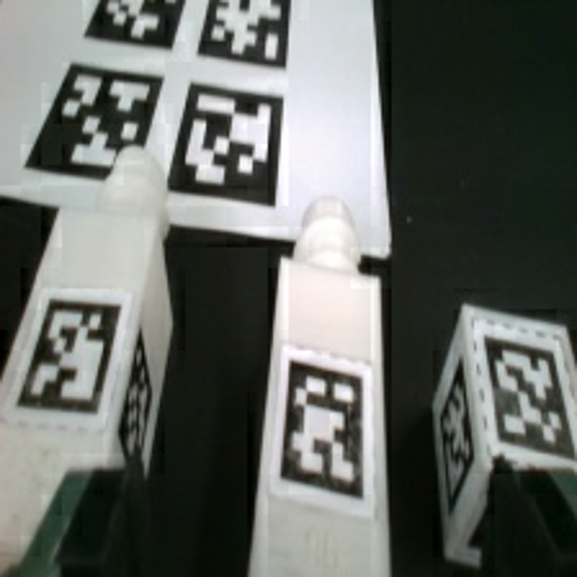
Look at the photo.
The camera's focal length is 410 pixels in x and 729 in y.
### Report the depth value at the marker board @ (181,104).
20.3 cm.

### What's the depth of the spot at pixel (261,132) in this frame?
19.8 cm.

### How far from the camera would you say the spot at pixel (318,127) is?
20.2 cm.

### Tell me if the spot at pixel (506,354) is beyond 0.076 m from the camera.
Yes.

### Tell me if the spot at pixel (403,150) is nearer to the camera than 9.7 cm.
No.

